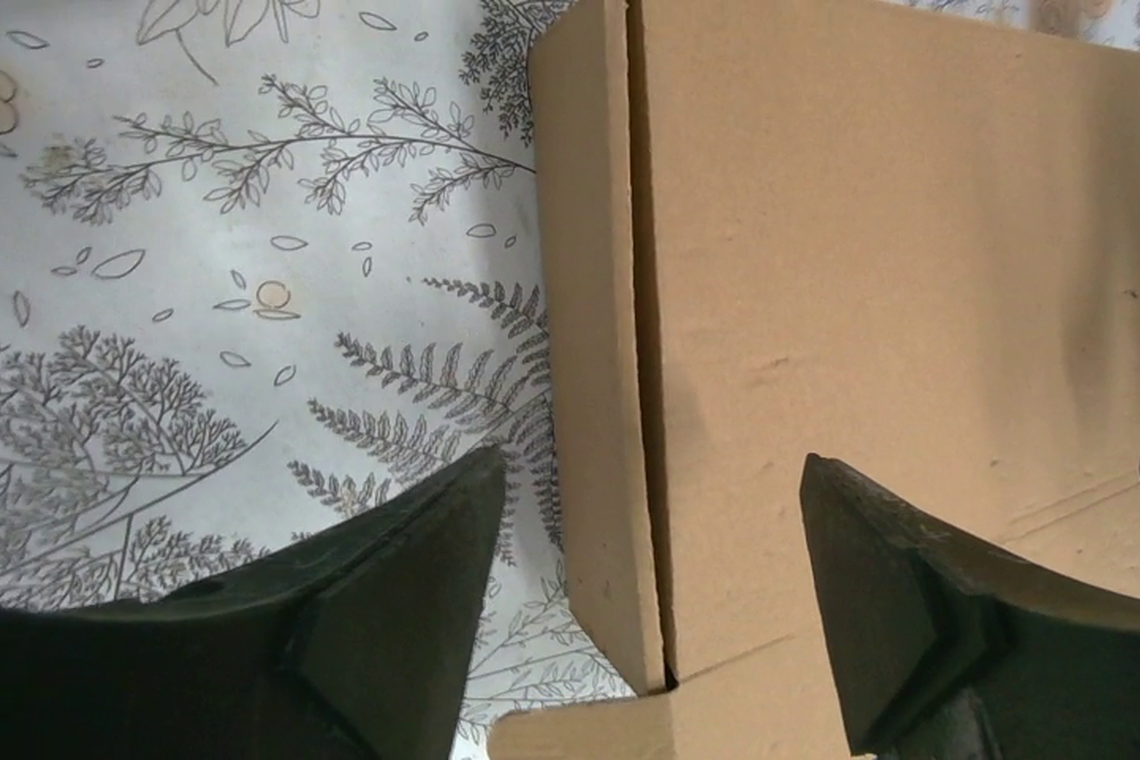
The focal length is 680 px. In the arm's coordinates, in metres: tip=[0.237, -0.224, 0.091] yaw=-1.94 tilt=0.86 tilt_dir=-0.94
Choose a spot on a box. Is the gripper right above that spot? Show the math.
Box: at (852, 178)
Spot straight below the gripper: (517, 405)
Error right in the picture ≈ 0.075 m
Error up in the picture ≈ 0.069 m
Picture right, in the arm's axes = (cos(yaw), sin(yaw)) = (cos(-1.94), sin(-1.94)) = (-0.361, -0.933)
Picture up, in the arm's axes = (-sin(yaw), cos(yaw)) = (0.933, -0.361)
Move = error right × picture right + error up × picture up = 0.075 × (-0.361, -0.933) + 0.069 × (0.933, -0.361) = (0.037, -0.095) m
Goal = tip + move = (0.237, -0.224) + (0.037, -0.095) = (0.274, -0.319) m
Length of the move = √(0.037² + (-0.095)²) = 0.102 m
Lined up (within 0.02 m)? 0.102 ≥ 0.02, so no
